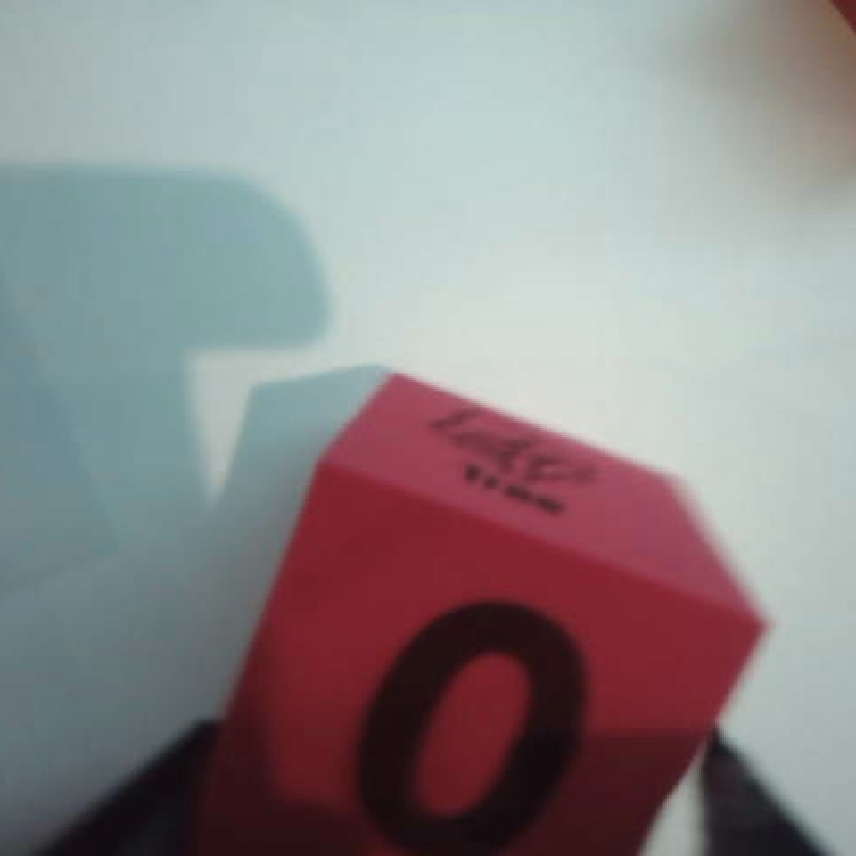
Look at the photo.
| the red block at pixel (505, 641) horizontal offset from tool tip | Right: 0.6 centimeters |
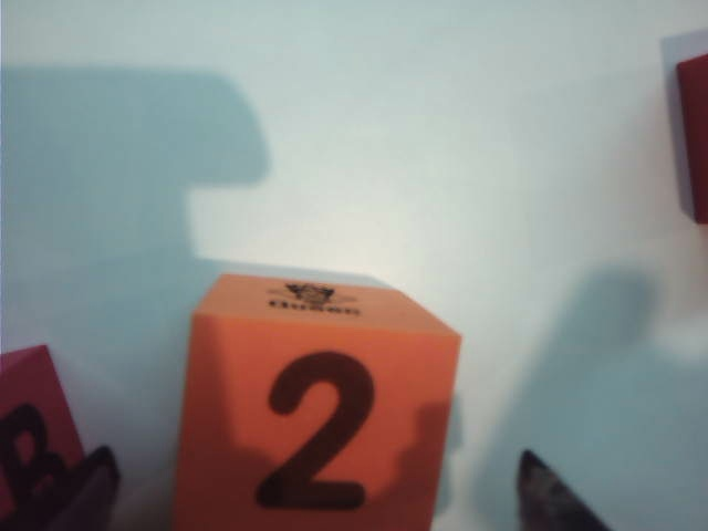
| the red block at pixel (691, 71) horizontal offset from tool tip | Right: 10.4 centimeters |
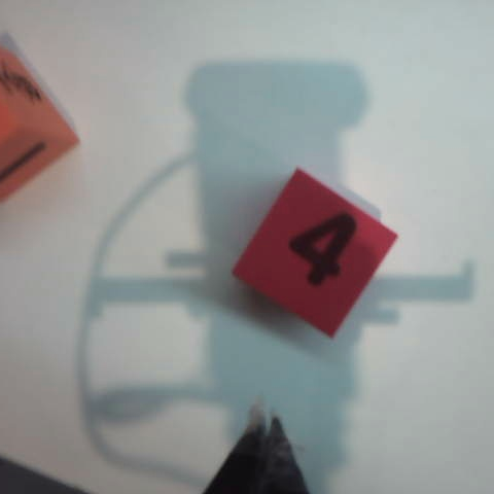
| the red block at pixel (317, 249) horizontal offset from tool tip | Right: 1.0 centimeters |
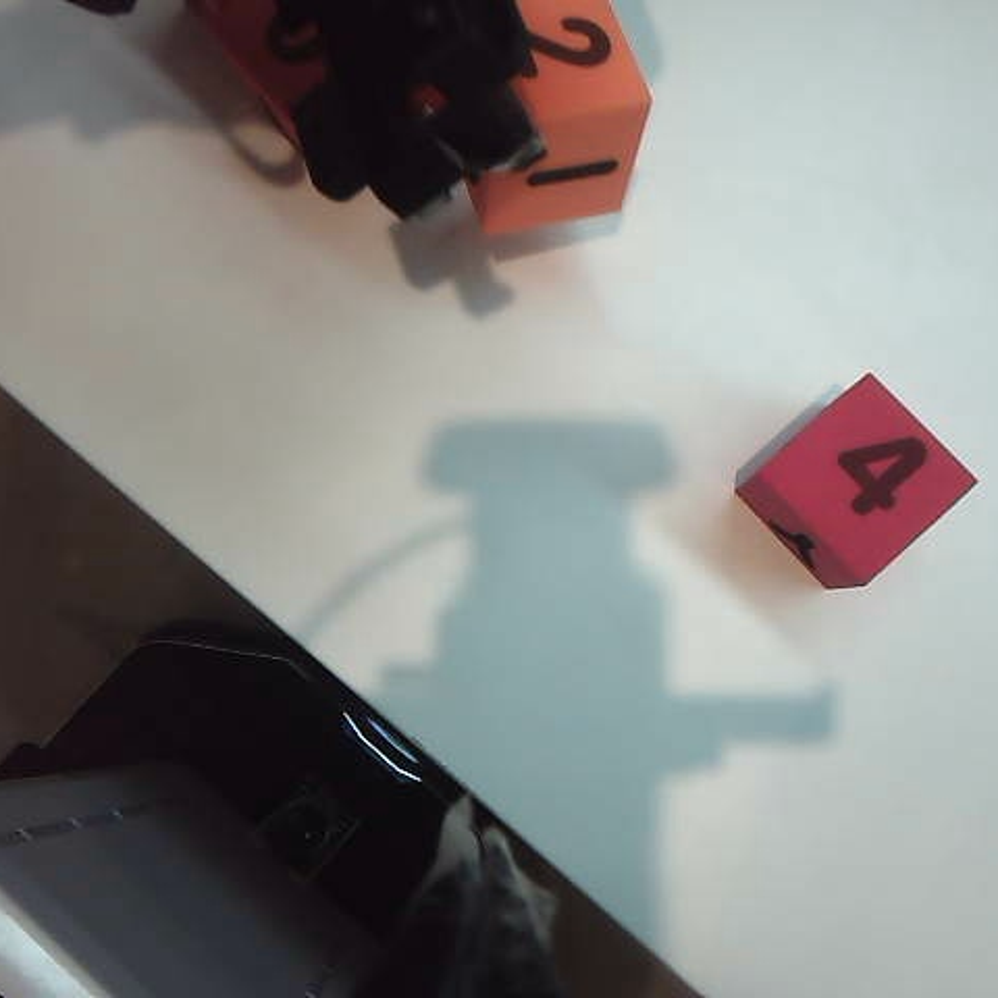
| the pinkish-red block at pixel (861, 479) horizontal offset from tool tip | Right: 10.0 centimeters |
